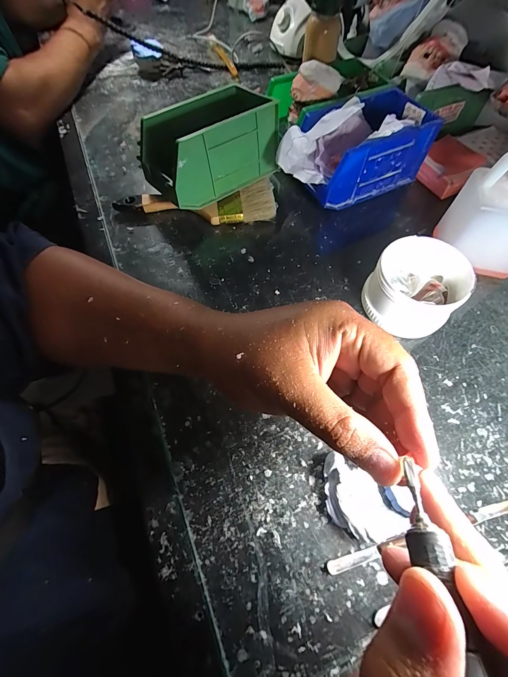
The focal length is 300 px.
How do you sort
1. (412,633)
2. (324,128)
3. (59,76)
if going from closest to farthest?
(412,633) → (324,128) → (59,76)

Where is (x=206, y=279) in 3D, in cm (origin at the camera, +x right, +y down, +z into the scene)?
(-5.9, -7.4, 37.8)

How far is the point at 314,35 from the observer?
429mm

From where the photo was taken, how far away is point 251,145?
386 millimetres

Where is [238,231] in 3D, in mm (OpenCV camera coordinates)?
(-22, -148, 416)

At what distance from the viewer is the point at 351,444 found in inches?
5.97

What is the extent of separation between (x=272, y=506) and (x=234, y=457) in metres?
0.052

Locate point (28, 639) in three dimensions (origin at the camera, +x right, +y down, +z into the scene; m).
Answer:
(-0.142, 0.190, 0.189)

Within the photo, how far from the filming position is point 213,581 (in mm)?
239

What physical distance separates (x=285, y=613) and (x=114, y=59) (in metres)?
0.948

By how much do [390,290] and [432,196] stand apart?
9.46 inches

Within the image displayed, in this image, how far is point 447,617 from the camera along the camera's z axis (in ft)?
0.308

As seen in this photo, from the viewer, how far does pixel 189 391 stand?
12.30 inches

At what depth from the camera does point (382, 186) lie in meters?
0.436

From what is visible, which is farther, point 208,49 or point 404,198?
point 208,49

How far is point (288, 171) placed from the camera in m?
0.389

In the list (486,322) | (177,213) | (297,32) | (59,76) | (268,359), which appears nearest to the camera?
(268,359)

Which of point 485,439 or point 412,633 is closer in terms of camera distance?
point 412,633

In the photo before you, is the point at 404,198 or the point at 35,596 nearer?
the point at 35,596

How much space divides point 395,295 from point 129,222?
35.8 cm

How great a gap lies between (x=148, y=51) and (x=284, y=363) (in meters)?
0.737

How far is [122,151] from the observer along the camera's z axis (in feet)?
1.641

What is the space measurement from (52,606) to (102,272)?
0.831 ft
